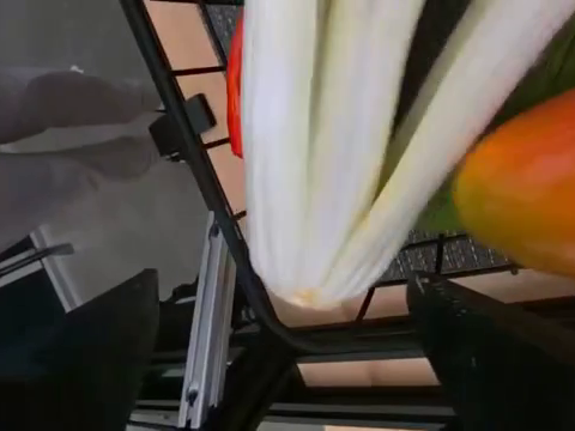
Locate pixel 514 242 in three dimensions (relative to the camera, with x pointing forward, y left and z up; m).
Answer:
(0.108, -0.059, -0.007)

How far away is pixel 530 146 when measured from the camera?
0.10 meters

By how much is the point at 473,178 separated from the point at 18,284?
2019 millimetres

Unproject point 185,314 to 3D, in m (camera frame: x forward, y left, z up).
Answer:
(0.374, 0.101, -0.097)

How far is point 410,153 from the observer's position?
10.8 cm

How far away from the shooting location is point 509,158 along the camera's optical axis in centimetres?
10.3

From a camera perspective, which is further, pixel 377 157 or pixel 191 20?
pixel 191 20

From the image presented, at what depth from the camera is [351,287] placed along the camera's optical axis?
0.13 meters

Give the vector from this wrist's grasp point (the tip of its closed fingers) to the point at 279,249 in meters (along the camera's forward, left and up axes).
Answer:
(0.015, 0.003, 0.008)

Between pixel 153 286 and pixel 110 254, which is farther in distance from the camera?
pixel 110 254

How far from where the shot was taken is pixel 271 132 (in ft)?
0.37

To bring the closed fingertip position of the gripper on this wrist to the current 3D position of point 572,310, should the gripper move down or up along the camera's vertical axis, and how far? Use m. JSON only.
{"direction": "down", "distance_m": 0.030}

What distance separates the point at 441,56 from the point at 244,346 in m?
0.24

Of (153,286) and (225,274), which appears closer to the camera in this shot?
(153,286)

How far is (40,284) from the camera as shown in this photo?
172.1 centimetres

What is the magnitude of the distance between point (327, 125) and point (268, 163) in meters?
0.02

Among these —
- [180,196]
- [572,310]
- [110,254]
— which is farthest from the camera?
[110,254]

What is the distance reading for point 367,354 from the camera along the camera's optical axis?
0.857 feet

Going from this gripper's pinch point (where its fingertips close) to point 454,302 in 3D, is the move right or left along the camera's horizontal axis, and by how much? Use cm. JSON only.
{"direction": "right", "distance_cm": 3.7}

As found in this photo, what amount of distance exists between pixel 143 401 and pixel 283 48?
408mm

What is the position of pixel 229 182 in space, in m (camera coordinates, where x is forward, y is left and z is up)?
(0.285, 0.043, 0.024)

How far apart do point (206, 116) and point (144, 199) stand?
3.991 feet

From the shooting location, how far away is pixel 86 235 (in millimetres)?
1611

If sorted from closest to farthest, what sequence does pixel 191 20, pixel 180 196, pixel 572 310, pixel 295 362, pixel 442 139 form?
pixel 442 139
pixel 572 310
pixel 191 20
pixel 295 362
pixel 180 196

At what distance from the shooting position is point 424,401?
0.830 ft

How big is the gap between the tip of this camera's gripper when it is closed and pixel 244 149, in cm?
4.4

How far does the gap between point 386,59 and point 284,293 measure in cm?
7.7
